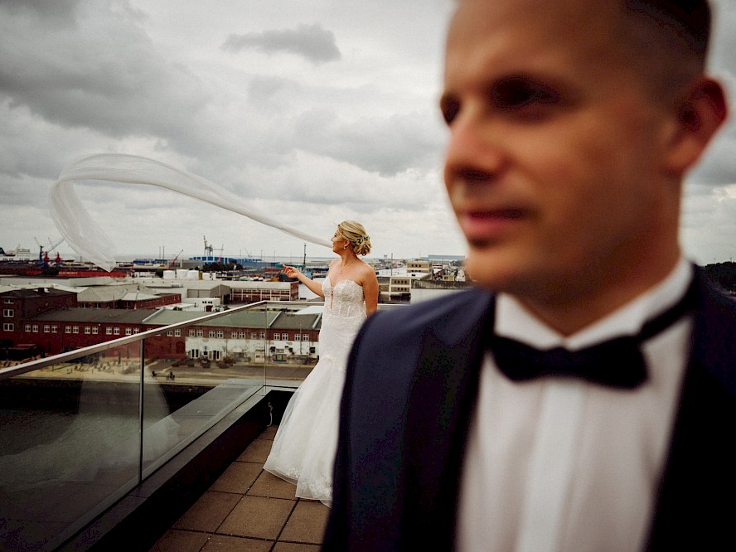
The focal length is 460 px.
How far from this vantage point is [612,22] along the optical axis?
1.22 ft

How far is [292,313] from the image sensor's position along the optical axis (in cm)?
542

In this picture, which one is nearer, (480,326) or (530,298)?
(530,298)

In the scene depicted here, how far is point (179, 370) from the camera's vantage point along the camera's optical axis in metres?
3.94

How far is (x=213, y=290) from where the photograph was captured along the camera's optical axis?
27.6 meters

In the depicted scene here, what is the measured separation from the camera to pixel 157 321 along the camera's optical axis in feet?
13.4

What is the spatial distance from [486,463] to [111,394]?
320 centimetres

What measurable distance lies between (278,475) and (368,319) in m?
3.74

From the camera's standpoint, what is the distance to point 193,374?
4.20m

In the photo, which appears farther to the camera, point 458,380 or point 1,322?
point 1,322

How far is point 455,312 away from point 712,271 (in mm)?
324

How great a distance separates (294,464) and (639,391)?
3.84 metres

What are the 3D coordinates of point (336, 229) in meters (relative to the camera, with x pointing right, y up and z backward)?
(-0.25, 0.38, -3.76)

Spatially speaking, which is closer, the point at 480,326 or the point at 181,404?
the point at 480,326

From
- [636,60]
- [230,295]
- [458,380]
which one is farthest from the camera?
[230,295]

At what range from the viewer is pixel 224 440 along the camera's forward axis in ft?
13.5

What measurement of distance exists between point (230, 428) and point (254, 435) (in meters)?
0.56

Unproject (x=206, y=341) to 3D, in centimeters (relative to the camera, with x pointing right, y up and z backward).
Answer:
(-152, -62, -435)

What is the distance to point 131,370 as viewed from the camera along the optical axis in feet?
10.4

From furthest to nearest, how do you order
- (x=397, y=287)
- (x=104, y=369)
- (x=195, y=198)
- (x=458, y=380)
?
(x=104, y=369) > (x=397, y=287) > (x=195, y=198) > (x=458, y=380)

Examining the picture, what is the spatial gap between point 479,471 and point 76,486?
3.07 m

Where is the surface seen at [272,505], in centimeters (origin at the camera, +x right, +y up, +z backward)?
(-74, -178, -355)

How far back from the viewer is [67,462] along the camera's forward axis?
109 inches
